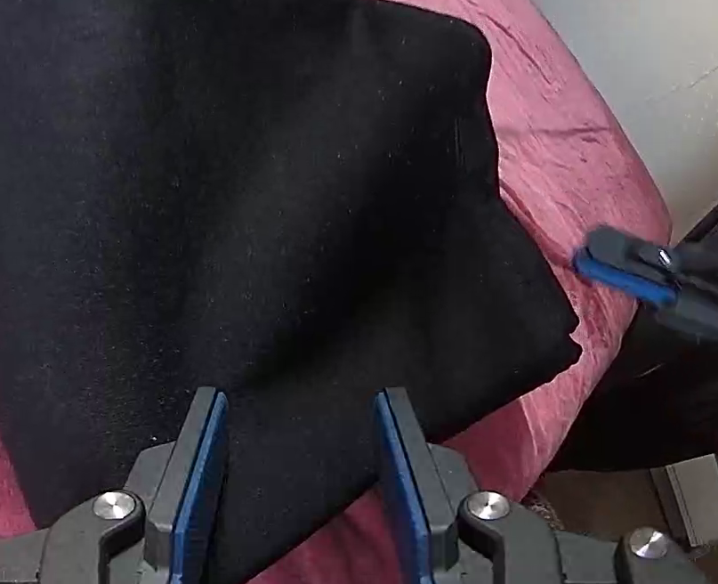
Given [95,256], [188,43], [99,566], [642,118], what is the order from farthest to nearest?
[642,118], [188,43], [95,256], [99,566]

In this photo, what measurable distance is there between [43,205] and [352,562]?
18.9cm

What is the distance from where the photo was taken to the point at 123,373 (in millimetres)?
135

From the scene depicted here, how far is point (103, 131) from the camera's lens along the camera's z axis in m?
0.14

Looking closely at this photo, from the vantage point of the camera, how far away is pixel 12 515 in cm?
13.7

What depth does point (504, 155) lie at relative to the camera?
0.52 m

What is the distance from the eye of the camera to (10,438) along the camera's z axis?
0.407ft

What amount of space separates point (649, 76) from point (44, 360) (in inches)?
78.84

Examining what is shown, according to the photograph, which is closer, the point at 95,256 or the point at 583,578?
the point at 583,578

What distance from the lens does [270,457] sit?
149 mm

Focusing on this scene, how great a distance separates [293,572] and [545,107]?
71.8cm

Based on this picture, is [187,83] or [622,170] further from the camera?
[622,170]

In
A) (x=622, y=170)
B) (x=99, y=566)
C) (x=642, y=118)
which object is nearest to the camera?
(x=99, y=566)

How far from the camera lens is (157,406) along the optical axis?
0.14 m

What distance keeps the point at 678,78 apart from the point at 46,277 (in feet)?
6.55

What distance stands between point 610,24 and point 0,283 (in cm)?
204.3

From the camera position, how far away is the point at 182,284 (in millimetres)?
152

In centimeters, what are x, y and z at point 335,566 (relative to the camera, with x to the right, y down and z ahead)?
(-0.7, 11.8, 21.5)

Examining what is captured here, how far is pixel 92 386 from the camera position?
5.13 inches

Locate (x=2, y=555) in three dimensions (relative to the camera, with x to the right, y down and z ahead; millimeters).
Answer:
(-54, 43, 66)

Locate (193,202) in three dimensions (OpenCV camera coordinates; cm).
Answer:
(-5.0, -2.7, 15.9)

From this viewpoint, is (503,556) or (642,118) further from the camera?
(642,118)

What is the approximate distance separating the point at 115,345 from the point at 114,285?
0.055 ft
